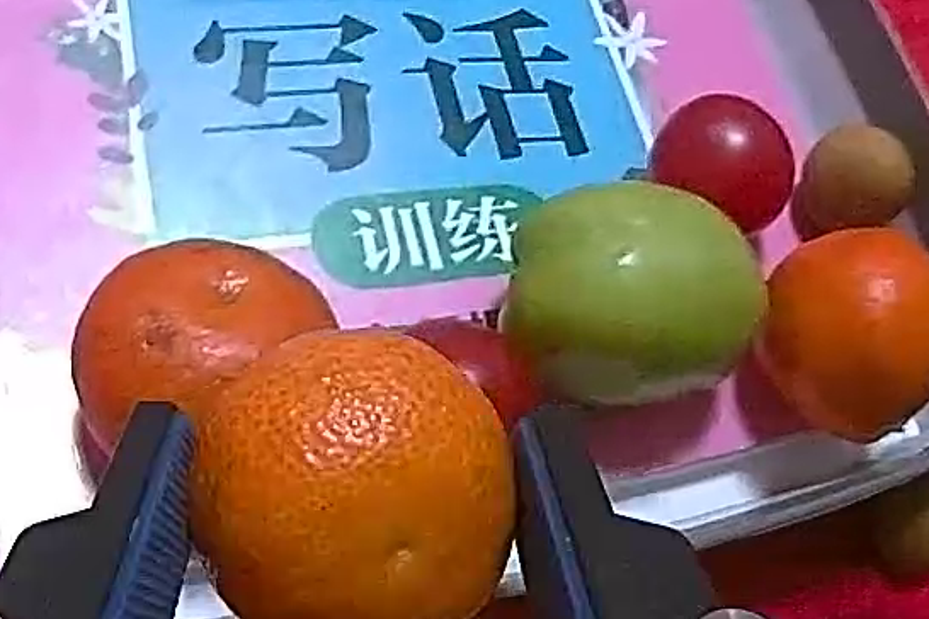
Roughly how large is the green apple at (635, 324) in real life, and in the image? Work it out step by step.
Actual size ≈ 3.9 cm
Edge pixels: (618, 182), (645, 403)
Size in pixels = √((645 - 618)² + (403 - 182)²) = 223 px
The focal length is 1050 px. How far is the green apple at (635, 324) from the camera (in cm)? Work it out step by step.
Distance from the camera = focal length · actual size / size in pixels = 1050 · 3.9 / 223 = 18.4 cm
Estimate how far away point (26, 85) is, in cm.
20.2
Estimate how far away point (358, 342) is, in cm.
11.6
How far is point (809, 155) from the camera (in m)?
0.23
